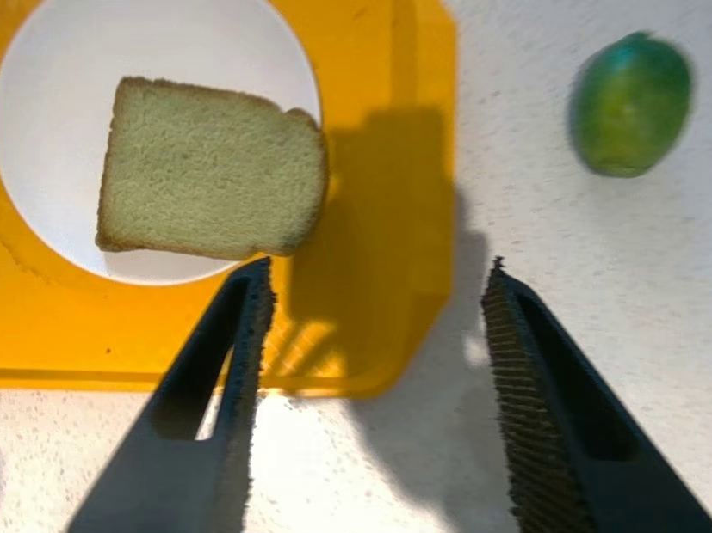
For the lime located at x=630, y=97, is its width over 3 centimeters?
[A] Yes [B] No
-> A
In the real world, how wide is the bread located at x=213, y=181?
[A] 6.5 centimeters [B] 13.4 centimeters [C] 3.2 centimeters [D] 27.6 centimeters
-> B
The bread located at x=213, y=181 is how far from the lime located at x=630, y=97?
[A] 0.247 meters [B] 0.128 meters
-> A
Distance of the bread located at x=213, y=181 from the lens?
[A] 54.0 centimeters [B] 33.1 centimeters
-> B
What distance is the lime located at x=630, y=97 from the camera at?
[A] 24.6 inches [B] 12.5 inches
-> B
